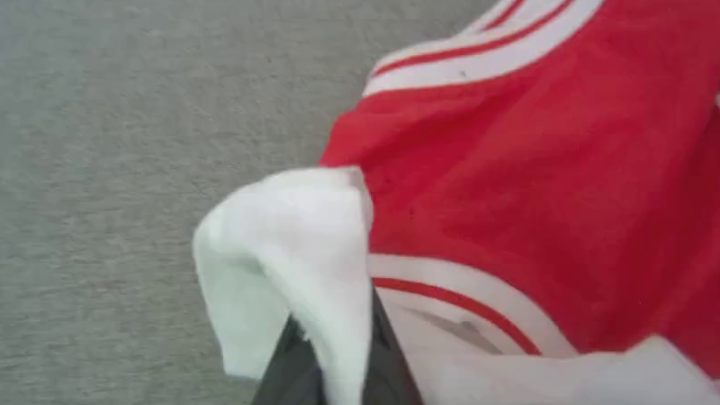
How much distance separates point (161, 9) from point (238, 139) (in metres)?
0.09

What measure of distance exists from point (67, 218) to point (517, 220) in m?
0.15

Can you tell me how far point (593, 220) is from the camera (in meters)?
0.12

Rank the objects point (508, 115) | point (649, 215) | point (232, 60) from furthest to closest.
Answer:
point (232, 60), point (508, 115), point (649, 215)

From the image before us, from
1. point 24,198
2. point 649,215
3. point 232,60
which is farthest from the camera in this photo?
point 232,60

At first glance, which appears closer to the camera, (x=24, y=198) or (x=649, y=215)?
(x=649, y=215)

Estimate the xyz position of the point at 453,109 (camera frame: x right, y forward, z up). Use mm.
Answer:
(29, 140, 29)

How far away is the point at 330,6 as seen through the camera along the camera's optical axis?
200mm

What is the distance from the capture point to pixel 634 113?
11.8cm

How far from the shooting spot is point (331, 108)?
172 millimetres

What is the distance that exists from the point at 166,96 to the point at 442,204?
119 millimetres

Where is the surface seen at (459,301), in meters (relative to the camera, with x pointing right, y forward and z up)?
(0.026, 0.116, -0.026)

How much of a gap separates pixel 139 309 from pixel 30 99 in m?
0.11

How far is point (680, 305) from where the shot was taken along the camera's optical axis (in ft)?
0.36

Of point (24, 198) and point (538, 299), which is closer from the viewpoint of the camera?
point (538, 299)

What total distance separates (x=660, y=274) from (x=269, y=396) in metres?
0.10

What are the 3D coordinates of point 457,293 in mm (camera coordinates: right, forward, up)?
(26, 118, -24)

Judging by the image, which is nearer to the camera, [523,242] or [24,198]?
[523,242]

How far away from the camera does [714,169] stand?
114mm

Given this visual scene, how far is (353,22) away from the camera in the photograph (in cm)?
19.4

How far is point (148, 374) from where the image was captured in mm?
134

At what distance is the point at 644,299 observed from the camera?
0.12m
